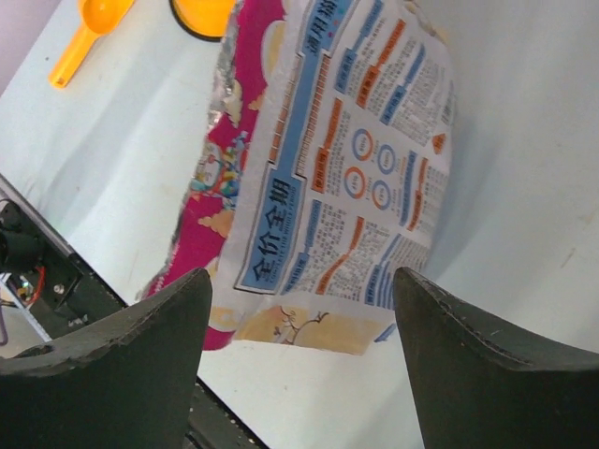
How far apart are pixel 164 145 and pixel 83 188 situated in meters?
0.155

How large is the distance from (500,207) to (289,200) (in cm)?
29.9

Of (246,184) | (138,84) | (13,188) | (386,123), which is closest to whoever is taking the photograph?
(246,184)

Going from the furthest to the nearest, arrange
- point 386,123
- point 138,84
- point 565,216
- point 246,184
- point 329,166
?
point 138,84 > point 565,216 > point 386,123 > point 329,166 > point 246,184

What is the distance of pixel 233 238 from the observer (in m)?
0.235

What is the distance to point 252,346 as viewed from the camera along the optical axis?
1.696 feet

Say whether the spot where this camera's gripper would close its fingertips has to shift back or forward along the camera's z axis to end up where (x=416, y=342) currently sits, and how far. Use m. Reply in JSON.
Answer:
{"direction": "back", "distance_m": 0.032}

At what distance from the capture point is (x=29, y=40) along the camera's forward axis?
0.725 m

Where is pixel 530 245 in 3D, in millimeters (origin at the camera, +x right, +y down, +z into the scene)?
(252, 23, 436)

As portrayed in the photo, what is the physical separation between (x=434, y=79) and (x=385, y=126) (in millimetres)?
61

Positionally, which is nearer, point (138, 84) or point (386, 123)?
point (386, 123)

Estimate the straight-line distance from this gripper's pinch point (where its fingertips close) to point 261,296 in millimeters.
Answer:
115

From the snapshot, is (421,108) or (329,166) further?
(421,108)

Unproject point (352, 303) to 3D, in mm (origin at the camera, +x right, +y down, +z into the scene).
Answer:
(45, 67, 342)

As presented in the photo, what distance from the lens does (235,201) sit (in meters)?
0.233

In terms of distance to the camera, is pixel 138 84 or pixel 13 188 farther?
pixel 13 188

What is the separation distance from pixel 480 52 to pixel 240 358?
480mm

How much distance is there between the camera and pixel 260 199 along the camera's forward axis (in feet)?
0.807

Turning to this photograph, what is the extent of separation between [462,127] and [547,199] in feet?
0.404

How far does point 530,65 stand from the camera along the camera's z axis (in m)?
0.457

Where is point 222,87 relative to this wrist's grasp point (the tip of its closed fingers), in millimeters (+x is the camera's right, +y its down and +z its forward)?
(-43, -94, 73)

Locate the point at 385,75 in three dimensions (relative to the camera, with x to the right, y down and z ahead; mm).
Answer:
(65, -113, 305)

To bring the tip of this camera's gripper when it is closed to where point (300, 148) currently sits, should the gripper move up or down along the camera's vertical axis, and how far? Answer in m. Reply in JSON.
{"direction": "up", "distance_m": 0.068}

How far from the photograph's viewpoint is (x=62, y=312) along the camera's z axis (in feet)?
1.989

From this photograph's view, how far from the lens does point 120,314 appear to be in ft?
0.326

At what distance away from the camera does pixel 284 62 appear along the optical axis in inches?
9.67

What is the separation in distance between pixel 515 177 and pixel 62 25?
2.449 ft
